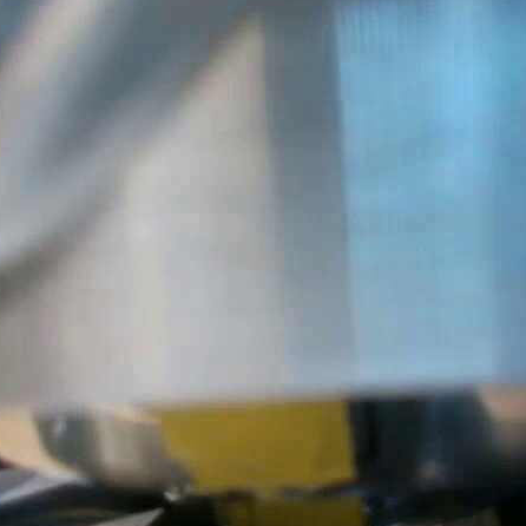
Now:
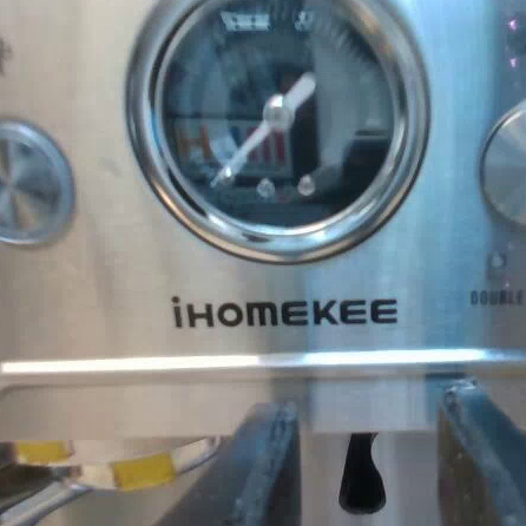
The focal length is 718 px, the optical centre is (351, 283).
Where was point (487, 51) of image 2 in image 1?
out of view
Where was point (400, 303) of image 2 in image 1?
out of view
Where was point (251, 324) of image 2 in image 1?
out of view
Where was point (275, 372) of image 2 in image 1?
out of view
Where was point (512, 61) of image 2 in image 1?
out of view
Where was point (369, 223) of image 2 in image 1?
out of view
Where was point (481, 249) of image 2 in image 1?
out of view
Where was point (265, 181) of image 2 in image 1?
out of view
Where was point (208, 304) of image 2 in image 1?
out of view
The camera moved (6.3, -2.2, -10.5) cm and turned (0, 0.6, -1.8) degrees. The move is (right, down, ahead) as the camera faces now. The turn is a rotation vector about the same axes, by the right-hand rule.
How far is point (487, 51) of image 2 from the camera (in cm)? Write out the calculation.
In image 1: out of view, so can't triangulate
Estimated depth ≈ 11.2 cm
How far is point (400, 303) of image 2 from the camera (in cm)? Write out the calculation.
In image 1: out of view, so can't triangulate
Estimated depth ≈ 12.6 cm
